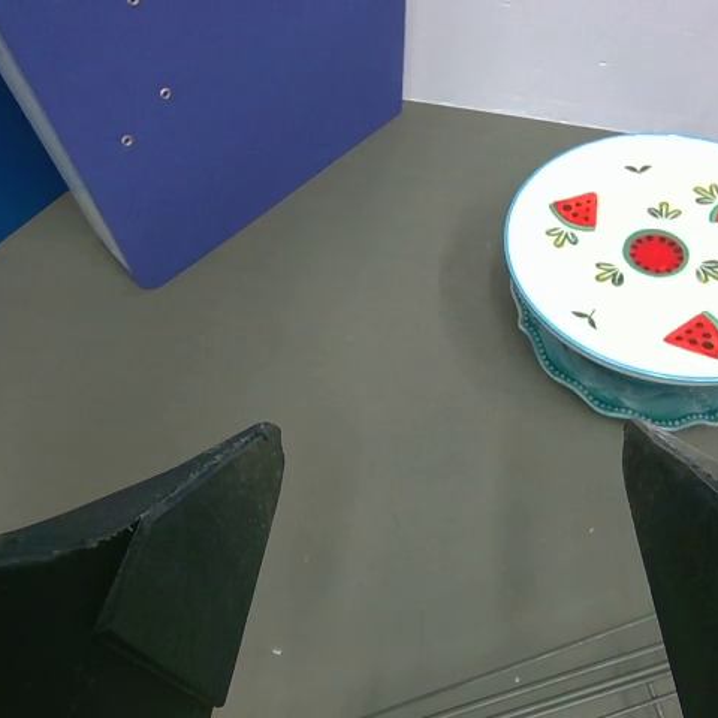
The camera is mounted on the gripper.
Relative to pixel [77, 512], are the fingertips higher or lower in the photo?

Higher.

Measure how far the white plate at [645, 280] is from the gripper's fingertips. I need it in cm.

Roughly 25 cm.

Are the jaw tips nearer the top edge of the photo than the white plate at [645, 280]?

No.

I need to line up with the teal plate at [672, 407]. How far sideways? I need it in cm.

Right by 15 cm.

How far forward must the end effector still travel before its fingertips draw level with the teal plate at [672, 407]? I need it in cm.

Roughly 15 cm.

